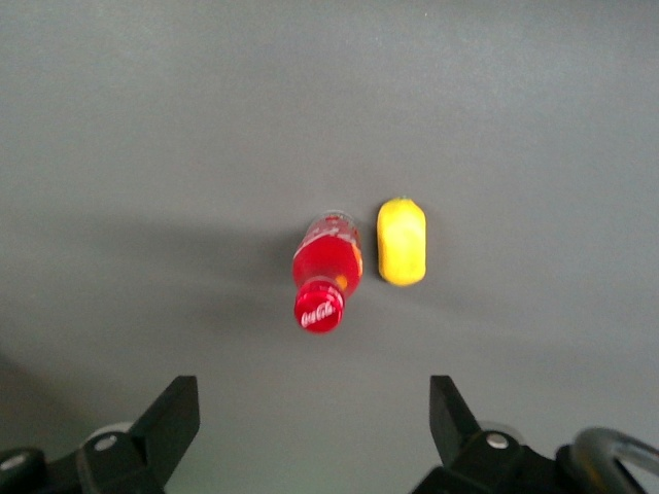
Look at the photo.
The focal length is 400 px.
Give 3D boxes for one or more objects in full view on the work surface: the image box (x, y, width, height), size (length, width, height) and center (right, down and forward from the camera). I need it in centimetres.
- red Coca-Cola bottle: [292, 211, 70, 121], [4.6, 3.9, 18.5], [0.0, 0.3, 30.5] cm
- yellow capsule-shaped object: [377, 198, 49, 88], [7.7, 4.3, 4.5], [6.5, -0.7, 37.2] cm

